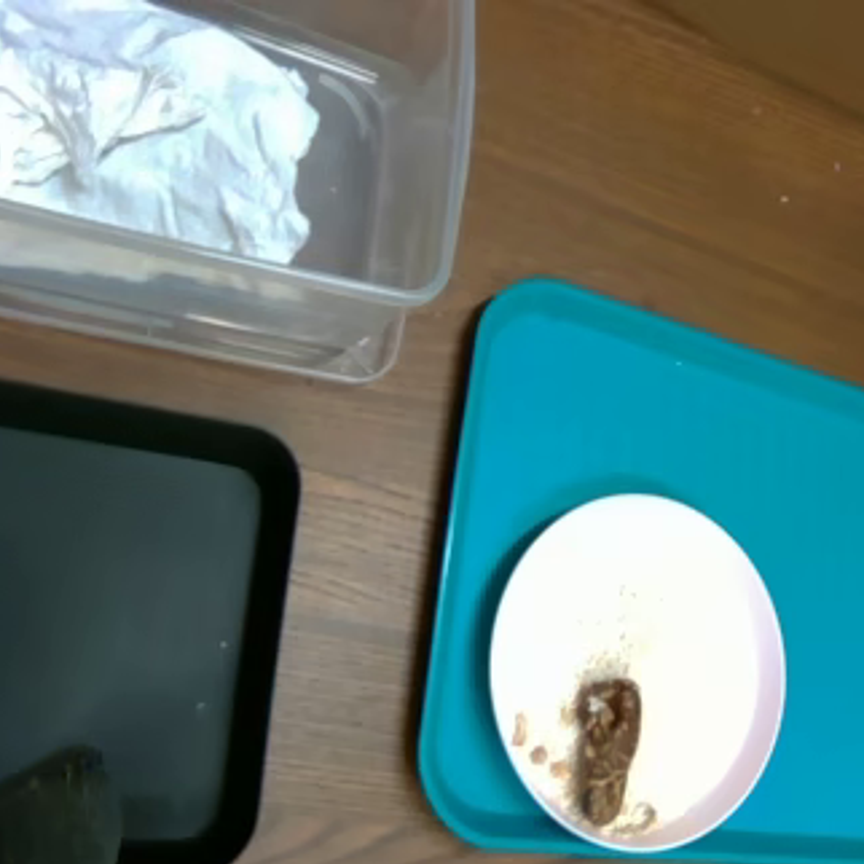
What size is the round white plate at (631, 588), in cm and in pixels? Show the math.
Actual span ~ 18.6 cm
Edges: (638, 495), (638, 849)
Apparent span = 849 - 495 = 354 px
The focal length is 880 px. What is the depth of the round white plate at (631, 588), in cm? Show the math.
Depth = focal length * actual span / apparent span = 880 * 18.6 / 354 = 46.2 cm
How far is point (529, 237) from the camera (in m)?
0.51
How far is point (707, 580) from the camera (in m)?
0.50
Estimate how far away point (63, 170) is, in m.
0.37
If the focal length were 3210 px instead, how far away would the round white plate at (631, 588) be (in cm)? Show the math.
Depth = focal length * actual span / apparent span = 3210 * 18.6 / 354 = 168.7 cm
